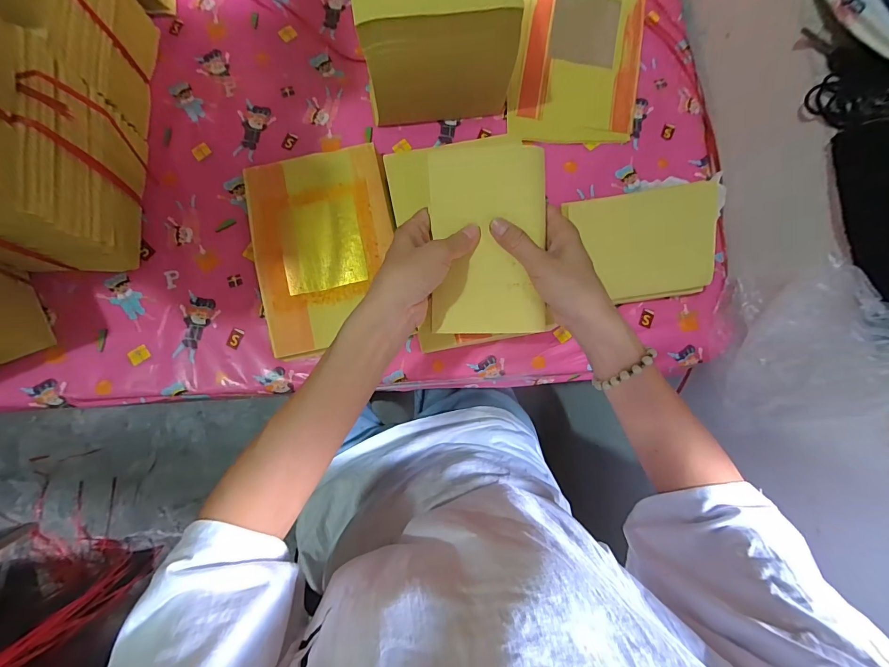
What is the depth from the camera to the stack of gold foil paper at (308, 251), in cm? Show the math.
Opposite edges: (285, 159), (322, 351)
Real size across the view ≈ 23.2 cm
Size in the image = √((322 - 285)² + (351 - 159)²) = 196 px
Focal length ≈ 370 px
Distance from the camera = focal length · real size / size in the image = 370 · 23.2 / 196 = 43.8 cm
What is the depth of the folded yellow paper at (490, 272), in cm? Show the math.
Opposite edges: (487, 140), (489, 334)
Real size across the view ≈ 17.7 cm
Size in the image = √((489 - 487)² + (334 - 140)²) = 194 px
Distance from the camera = focal length · real size / size in the image = 370 · 17.7 / 194 = 33.8 cm
